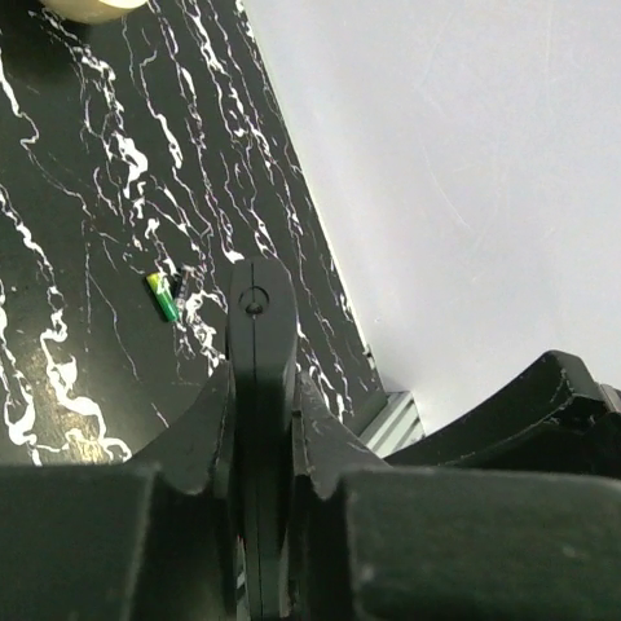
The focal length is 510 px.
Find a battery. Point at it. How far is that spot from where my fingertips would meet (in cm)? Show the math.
Where the fingertips would meet: at (264, 380), depth ≈ 14.9 cm
Battery: at (158, 283), depth ≈ 42.7 cm
Forward = object depth - fingertip depth = 42.7 - 14.9 = 27.8 cm
Right of the fingertips ≈ -9.3 cm
Down from the fingertips ≈ -4.6 cm
Straight-line distance = √(forward² + right² + down²) = √(27.8² + (-9.3)² + (-4.6)²) = 29.7 cm
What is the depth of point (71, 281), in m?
0.375
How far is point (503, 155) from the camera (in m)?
0.576
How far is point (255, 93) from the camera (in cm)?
60.1
